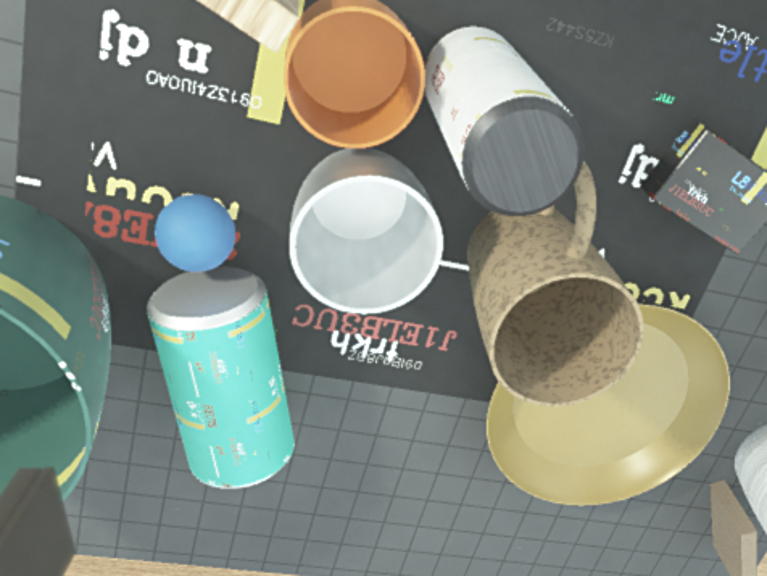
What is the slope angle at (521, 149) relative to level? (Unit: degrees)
0 degrees.
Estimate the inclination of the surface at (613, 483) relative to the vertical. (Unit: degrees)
52 degrees.
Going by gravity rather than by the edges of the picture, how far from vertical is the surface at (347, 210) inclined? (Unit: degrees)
90 degrees.
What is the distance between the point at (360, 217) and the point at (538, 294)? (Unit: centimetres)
12.8 centimeters.
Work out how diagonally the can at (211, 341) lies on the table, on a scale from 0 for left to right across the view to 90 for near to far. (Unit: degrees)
85 degrees.
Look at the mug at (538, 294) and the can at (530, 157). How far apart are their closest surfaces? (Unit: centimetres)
2.7 centimeters.
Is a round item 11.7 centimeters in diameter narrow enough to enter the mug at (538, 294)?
No.
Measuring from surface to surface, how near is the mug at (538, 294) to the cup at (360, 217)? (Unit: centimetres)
3.0 centimeters.
